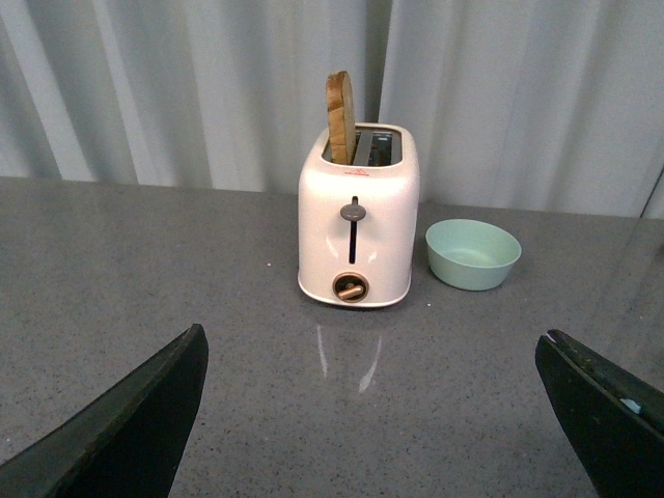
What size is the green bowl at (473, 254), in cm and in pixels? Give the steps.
True size ≈ 11.5 cm
Endpoints: (429, 254), (520, 254)
Size in pixels = 520 - 429 = 91 px
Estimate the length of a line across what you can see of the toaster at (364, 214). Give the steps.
True size ≈ 11.9 cm
Endpoints: (299, 211), (416, 218)
Size in pixels = sqrt((416 - 299)^2 + (218 - 211)^2) = 117 px
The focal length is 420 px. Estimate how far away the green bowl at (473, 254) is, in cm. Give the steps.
Depth = focal length * true size / size in pixels = 420 * 11.5 / 91 = 53.1 cm
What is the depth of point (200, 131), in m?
0.724
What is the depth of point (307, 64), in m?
0.622
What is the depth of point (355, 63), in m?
0.613
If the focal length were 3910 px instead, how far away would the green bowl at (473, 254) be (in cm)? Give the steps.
Depth = focal length * true size / size in pixels = 3910 * 11.5 / 91 = 494.1 cm
